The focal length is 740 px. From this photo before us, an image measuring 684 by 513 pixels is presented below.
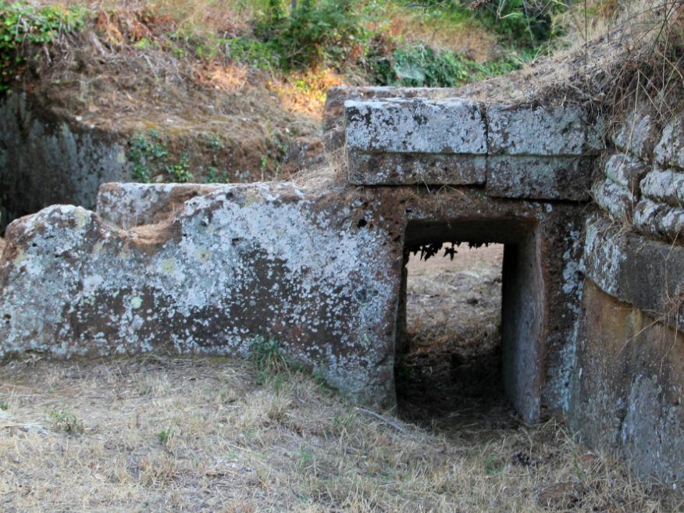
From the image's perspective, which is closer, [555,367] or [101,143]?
[555,367]

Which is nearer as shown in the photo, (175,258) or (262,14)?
(175,258)

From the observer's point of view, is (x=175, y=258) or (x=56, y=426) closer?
(x=56, y=426)

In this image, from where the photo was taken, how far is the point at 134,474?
2730 mm

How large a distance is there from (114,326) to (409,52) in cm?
967

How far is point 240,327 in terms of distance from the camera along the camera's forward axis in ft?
12.5

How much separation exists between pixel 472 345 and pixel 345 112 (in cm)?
255

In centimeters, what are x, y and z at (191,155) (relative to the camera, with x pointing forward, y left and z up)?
(895, 179, 120)

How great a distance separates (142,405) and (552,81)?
8.18ft

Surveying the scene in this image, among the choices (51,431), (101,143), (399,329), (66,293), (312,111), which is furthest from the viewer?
(312,111)

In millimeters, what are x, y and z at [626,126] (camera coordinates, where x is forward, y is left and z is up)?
(3271, -1276, 581)

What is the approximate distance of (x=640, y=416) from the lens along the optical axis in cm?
286

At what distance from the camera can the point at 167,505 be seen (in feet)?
8.30

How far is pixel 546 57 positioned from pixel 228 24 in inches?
315

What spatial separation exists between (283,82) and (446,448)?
849 centimetres

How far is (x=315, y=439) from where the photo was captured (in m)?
3.21

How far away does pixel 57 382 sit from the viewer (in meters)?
3.55

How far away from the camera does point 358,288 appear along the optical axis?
381cm

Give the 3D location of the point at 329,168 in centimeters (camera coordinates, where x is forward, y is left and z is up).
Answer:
(421, 7, 50)

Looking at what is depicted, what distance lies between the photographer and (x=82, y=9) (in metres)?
9.83

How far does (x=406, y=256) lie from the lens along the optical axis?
523 centimetres

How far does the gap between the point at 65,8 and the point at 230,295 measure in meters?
7.44

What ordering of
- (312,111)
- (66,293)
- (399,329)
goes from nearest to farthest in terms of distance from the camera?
1. (66,293)
2. (399,329)
3. (312,111)
